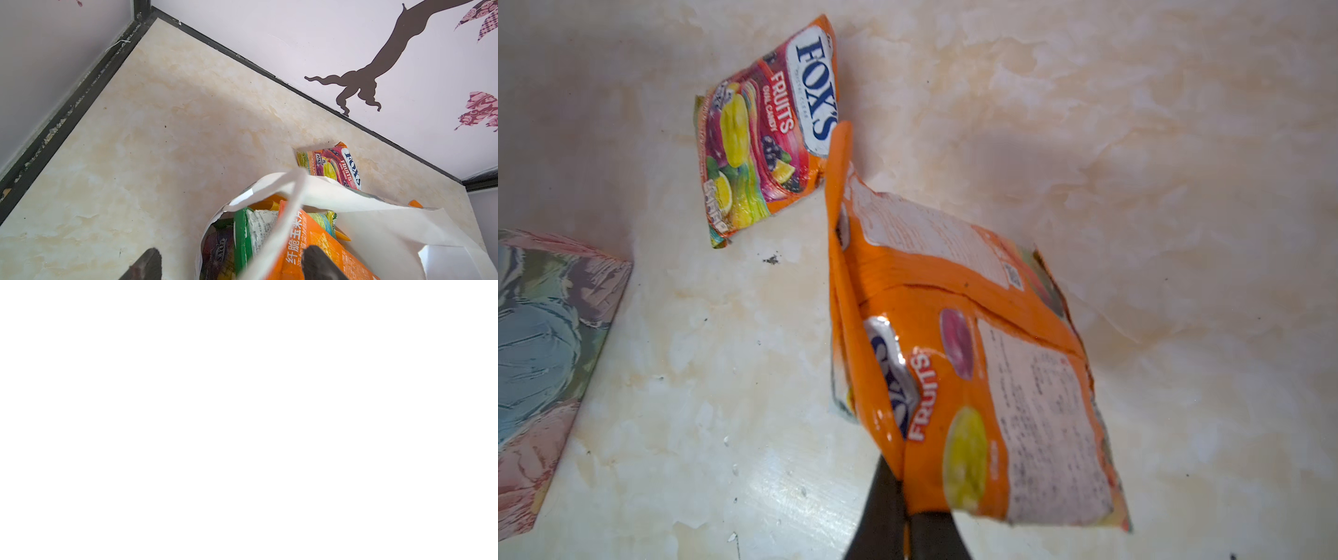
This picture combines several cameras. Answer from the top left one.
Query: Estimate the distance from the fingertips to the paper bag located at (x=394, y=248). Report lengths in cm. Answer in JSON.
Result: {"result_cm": 22}
